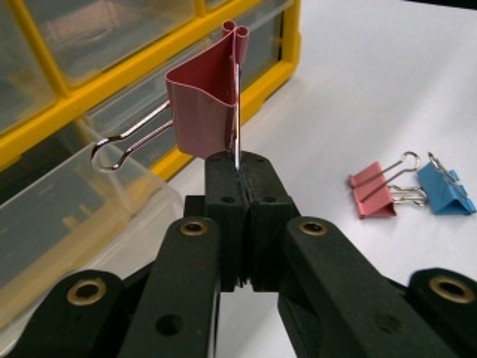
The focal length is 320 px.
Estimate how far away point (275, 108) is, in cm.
35.4
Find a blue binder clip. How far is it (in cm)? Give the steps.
Location: (449, 200)
Edge pixels: (428, 164), (457, 214)
Size in pixels = sqrt((457 - 428)**2 + (214 - 164)**2) = 58 px
Physical size ~ 4.3 cm
Depth = focal length * physical size / size in pixels = 320 * 4.3 / 58 = 23.7 cm
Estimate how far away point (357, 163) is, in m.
0.290
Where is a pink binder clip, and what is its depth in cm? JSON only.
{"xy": [374, 199], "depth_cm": 24.6}
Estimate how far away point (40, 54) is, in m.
0.171
